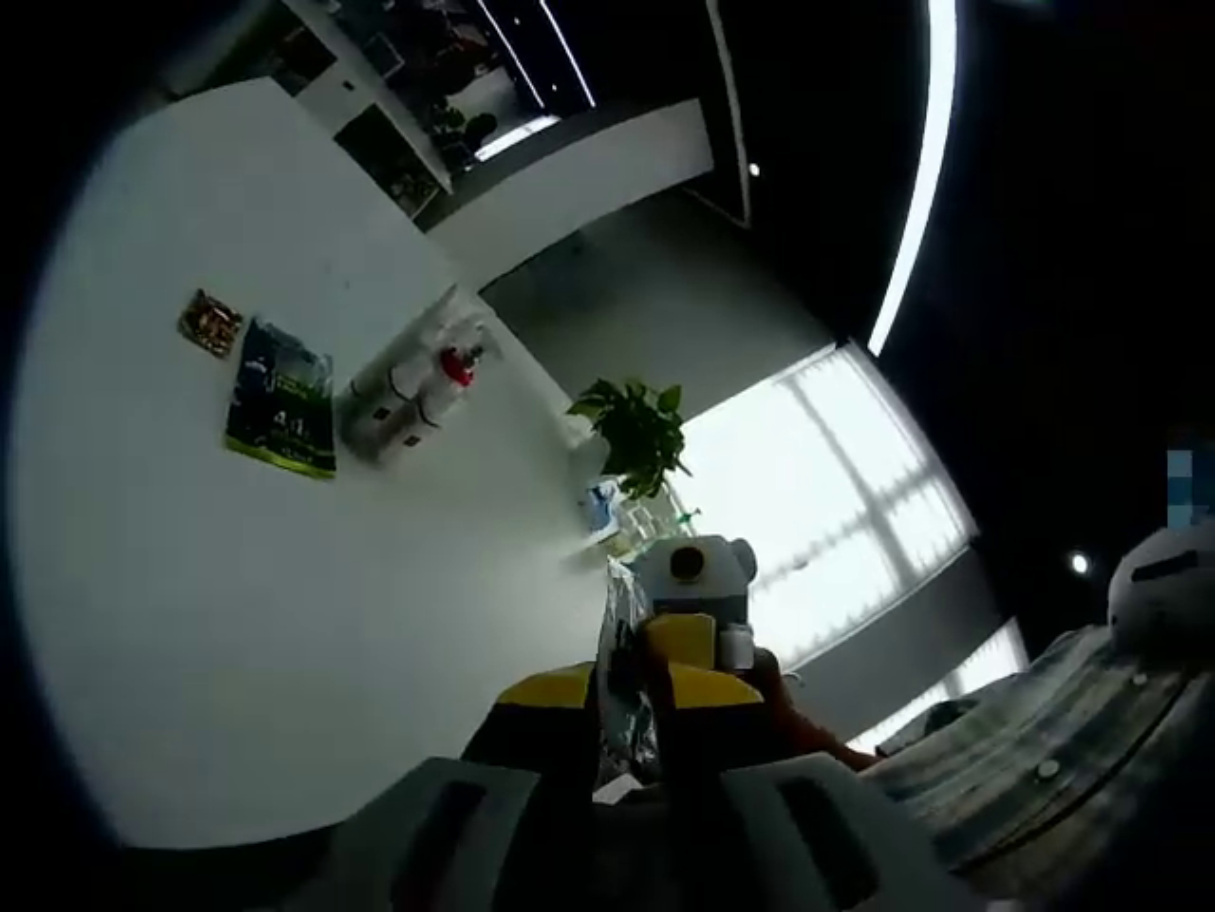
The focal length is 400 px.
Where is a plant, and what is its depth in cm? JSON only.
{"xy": [638, 418], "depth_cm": 114.0}
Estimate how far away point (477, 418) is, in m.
0.680
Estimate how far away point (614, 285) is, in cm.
306.3
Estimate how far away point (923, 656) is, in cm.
185.1
